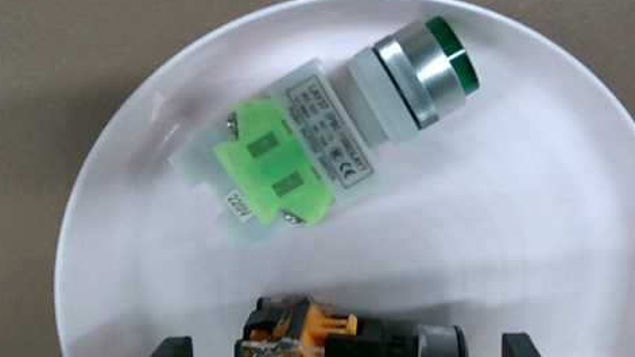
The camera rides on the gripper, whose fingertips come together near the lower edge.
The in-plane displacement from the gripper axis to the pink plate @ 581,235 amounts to 7.6 cm to the right and 3.3 cm up.
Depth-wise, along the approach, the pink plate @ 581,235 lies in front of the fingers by 0.8 cm.
